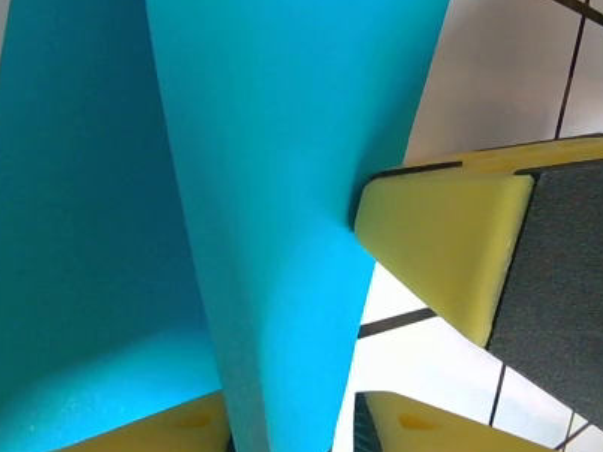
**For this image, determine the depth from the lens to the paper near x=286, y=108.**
0.114 m.

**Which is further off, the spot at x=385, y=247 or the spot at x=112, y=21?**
The spot at x=385, y=247.

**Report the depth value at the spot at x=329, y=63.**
0.119 m.

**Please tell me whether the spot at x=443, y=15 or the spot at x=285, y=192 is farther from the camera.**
The spot at x=443, y=15.

